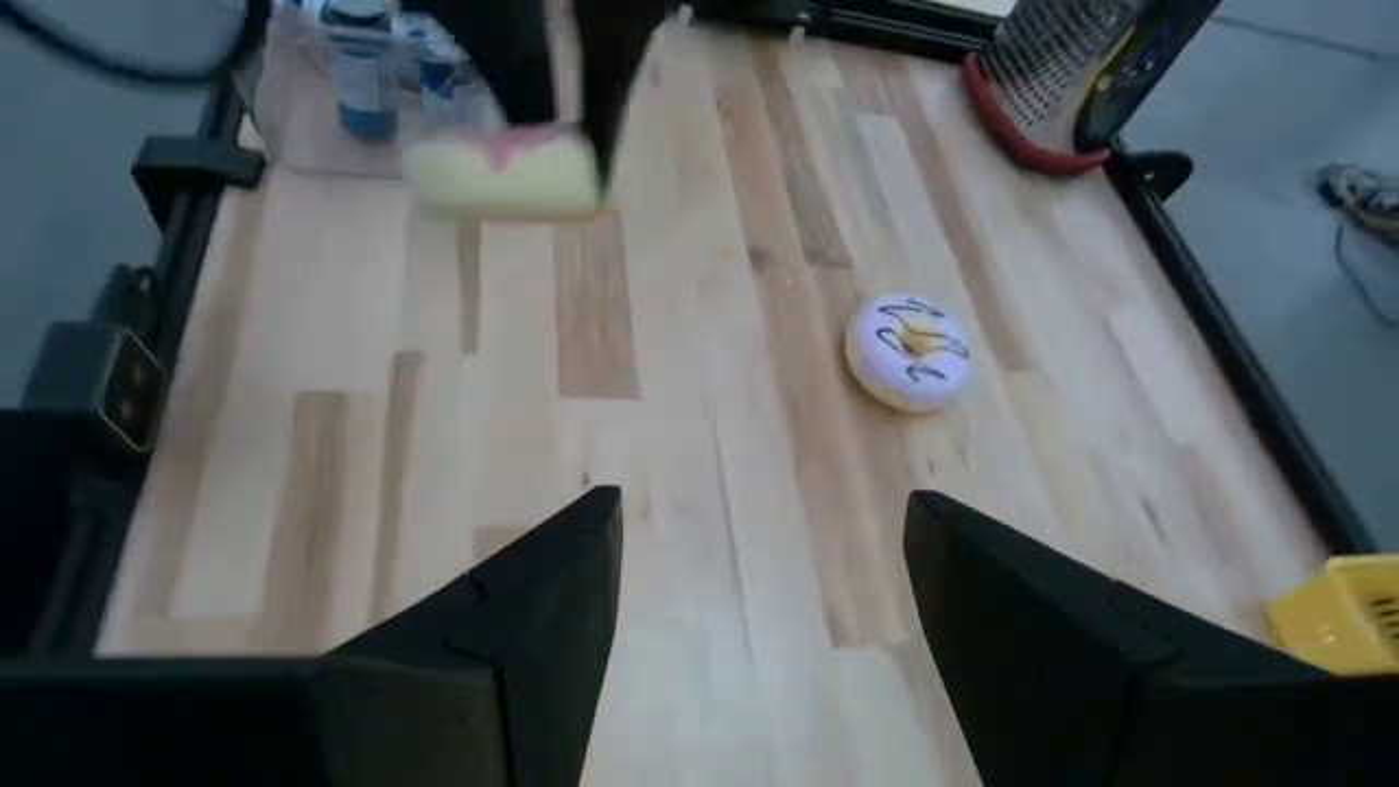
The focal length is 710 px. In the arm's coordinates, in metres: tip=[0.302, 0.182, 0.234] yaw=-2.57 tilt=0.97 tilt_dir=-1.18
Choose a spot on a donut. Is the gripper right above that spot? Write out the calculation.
Donut: at (906, 342)
Spot straight below the gripper: (580, 745)
Gap right in the image ≈ 0.181 m
Gap up in the image ≈ 0.238 m
Image right, in the arm's axes = (cos(yaw), sin(yaw)) = (cos(-2.57), sin(-2.57)) = (-0.841, -0.541)
Image up, in the arm's axes = (-sin(yaw), cos(yaw)) = (0.541, -0.841)
Move = gap right × image right + gap up × image up = 0.181 × (-0.841, -0.541) + 0.238 × (0.541, -0.841) = (-0.023, -0.298) m
Goal = tip + move = (0.302, 0.182) + (-0.023, -0.298) = (0.279, -0.116) m
Length of the move = √((-0.023)² + (-0.298)²) = 0.299 m
Lined up (within 0.02 m)? 0.299 ≥ 0.02, so no
